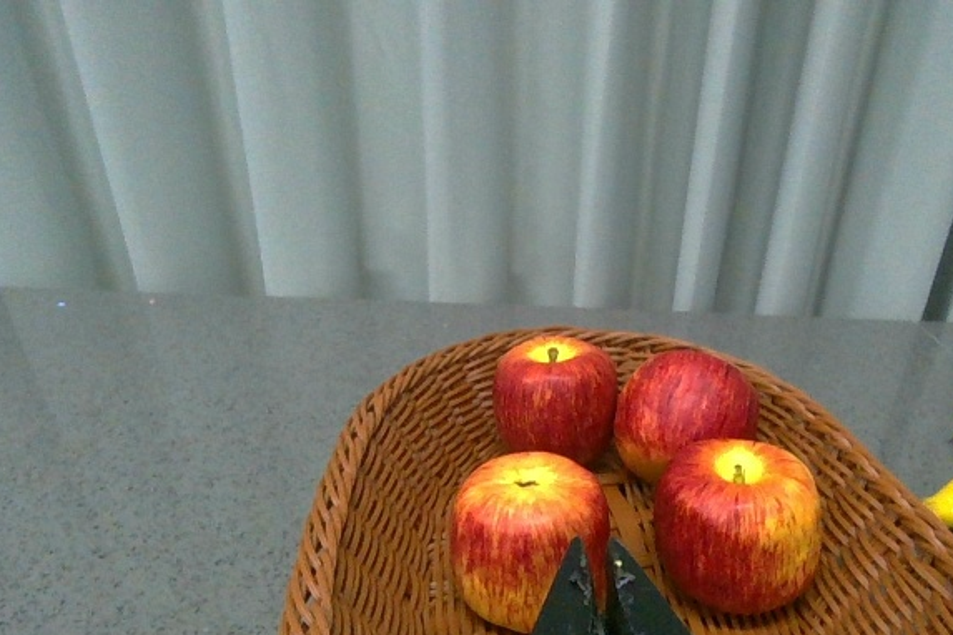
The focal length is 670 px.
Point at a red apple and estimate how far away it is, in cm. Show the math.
Location: (553, 381)
Edge pixels: (492, 388), (614, 405)
Apparent size = √((614 - 492)² + (405 - 388)²) = 123 px
Real size ≈ 6.4 cm
Depth = focal length · real size / apparent size = 670 · 6.4 / 123 = 34.9 cm
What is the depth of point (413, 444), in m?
0.347
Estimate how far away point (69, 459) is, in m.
0.400
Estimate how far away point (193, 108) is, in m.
0.602
